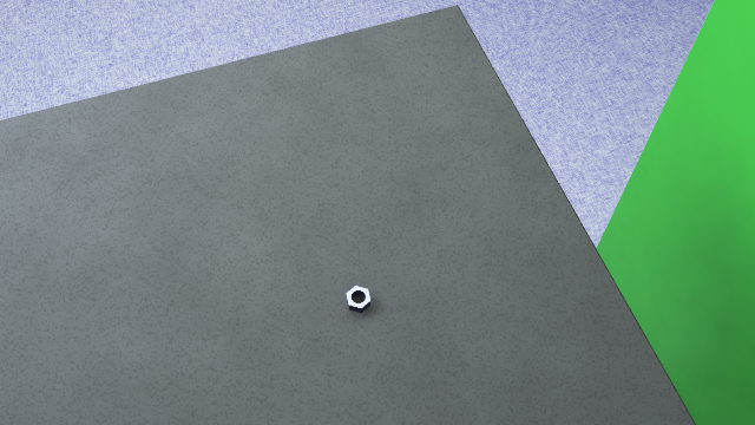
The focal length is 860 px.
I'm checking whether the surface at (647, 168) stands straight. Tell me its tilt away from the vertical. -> 0 deg.
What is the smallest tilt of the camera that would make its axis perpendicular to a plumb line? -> 58 deg.
